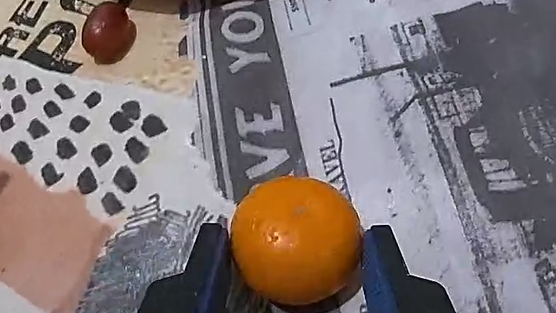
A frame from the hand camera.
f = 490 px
farther item, the small orange at pixel (295, 249) vs the loose dark red fruit at pixel (108, 32): the loose dark red fruit
object width the loose dark red fruit at pixel (108, 32): 0.024 m
